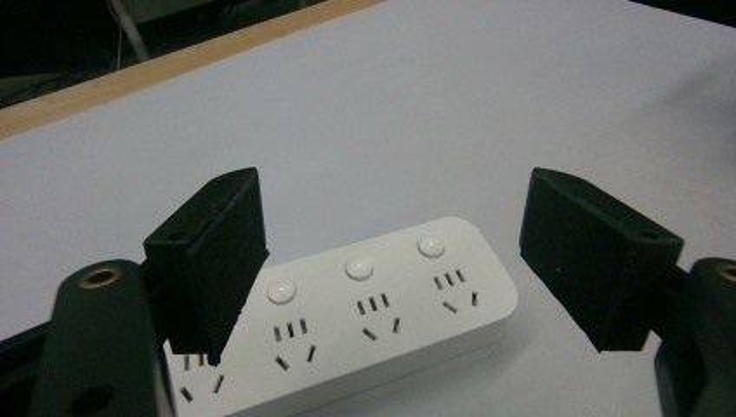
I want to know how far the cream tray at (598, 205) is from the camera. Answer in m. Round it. I don't see a cream tray.
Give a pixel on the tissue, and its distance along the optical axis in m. I'd need a view that shows the tissue, and this one doesn't.
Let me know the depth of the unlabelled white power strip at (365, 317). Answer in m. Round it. approx. 0.19 meters
